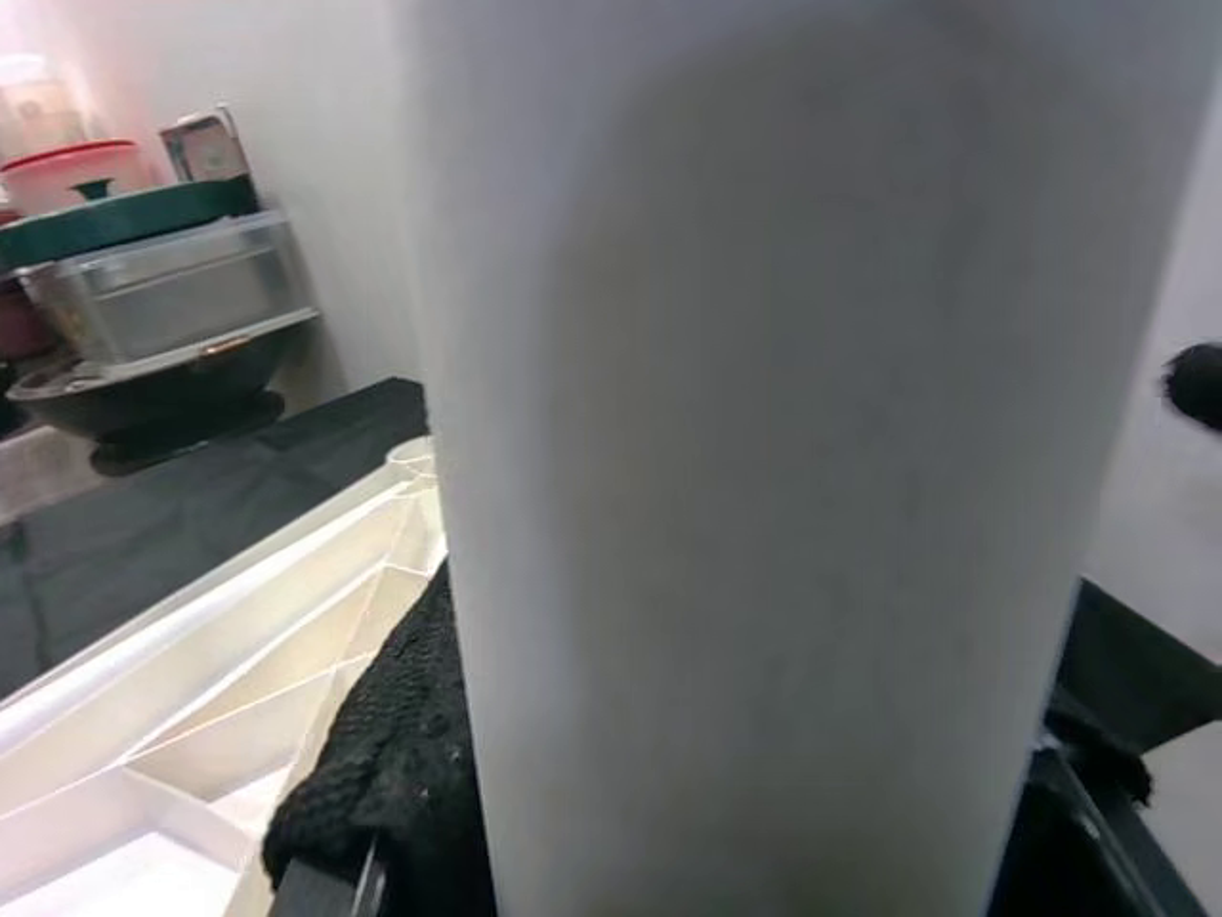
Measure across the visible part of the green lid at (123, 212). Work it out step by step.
Actual span ≈ 5.3 cm
Endpoints: (119, 195), (130, 241)
Span in pixels = √((130 - 119)² + (241 - 195)²) = 47 px
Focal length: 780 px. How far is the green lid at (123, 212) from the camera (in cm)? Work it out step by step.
Distance = focal length × actual span / span in pixels = 780 × 5.3 / 47 = 88.0 cm
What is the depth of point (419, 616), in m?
0.08
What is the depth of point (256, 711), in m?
0.36
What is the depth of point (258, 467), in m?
0.82
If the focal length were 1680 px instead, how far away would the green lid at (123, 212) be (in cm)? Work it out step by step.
Distance = focal length × actual span / span in pixels = 1680 × 5.3 / 47 = 189.4 cm
